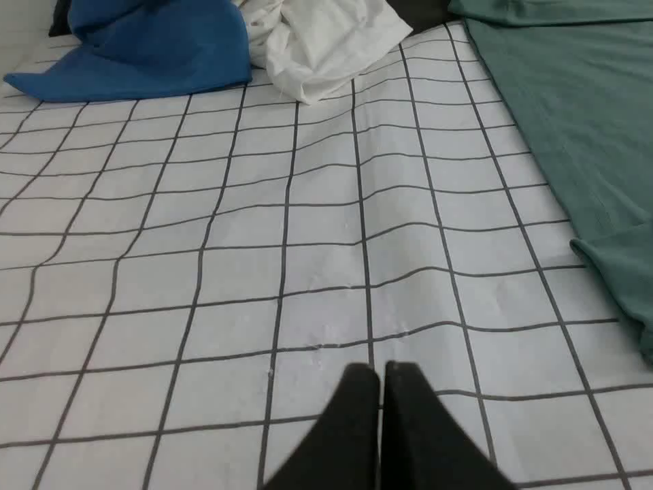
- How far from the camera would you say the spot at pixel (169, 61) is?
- 0.57 meters
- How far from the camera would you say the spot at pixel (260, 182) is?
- 0.42 meters
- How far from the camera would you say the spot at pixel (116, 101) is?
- 0.56 meters
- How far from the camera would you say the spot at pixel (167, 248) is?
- 0.38 meters
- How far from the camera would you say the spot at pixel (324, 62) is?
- 0.53 meters
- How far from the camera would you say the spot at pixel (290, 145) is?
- 0.46 meters
